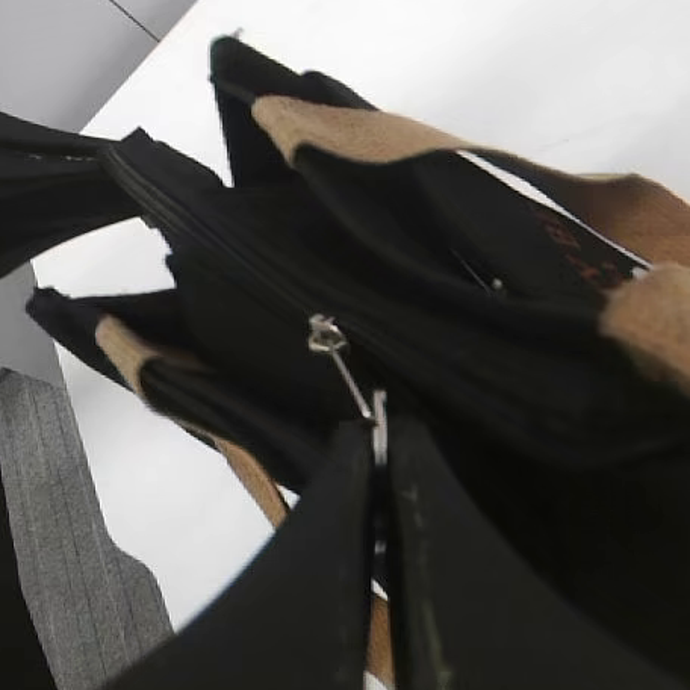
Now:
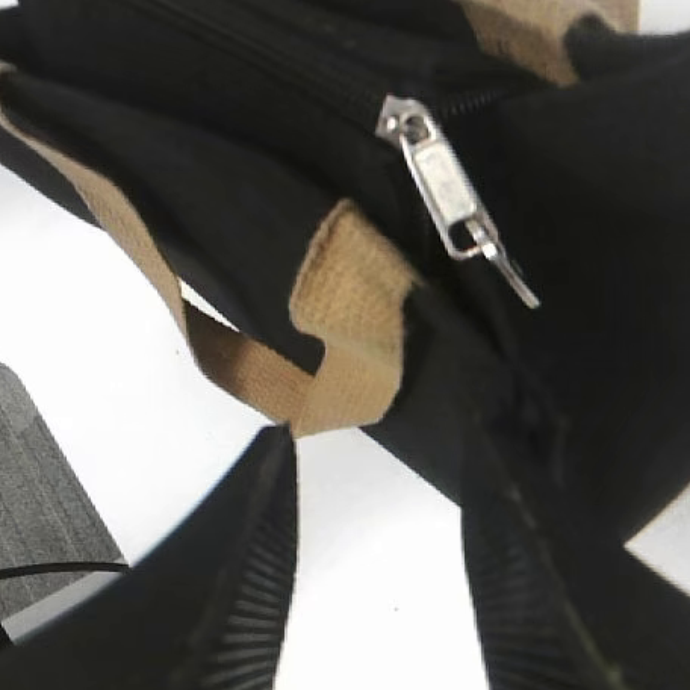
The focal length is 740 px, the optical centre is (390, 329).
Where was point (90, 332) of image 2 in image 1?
[186, 546]
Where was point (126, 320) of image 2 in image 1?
[222, 536]
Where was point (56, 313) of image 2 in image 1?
[158, 523]
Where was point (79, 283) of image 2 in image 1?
[182, 493]
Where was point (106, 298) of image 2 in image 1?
[206, 511]
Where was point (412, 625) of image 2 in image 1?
out of view
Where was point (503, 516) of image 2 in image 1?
on the gripper
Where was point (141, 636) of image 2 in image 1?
on the gripper
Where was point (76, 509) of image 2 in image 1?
out of view
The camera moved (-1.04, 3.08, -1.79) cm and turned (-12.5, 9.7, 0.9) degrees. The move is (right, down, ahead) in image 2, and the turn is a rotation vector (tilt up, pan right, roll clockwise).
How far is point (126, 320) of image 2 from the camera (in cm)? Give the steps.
Match in image 1: (222, 536)
Lens distortion: small
Corrected for the turn = (222, 536) rotated by (12.5, -9.7, -0.9) degrees = (94, 379)
Shift in y = 379 - 320 = 59 px
Pixels from centre = 379 - 329 = 50 px
Depth = (focal length * move down - pixels from centre * move ahead) / shift = (740 * 3.08 - 50 * (-1.79)) / 59 = (2279.2 - (-89.5)) / 59 = 2368.7 / 59 = 40.1 cm
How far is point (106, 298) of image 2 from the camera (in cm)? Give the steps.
Match in image 1: (206, 511)
Lens distortion: small
Corrected for the turn = (206, 511) rotated by (12.5, -9.7, -0.9) degrees = (75, 355)
Shift in y = 355 - 298 = 57 px
Pixels from centre = 355 - 329 = 26 px
Depth = (focal length * move down - pixels from centre * move ahead) / shift = (740 * 3.08 - 26 * (-1.79)) / 57 = (2279.2 - (-46.54)) / 57 = 2325.74 / 57 = 40.8 cm
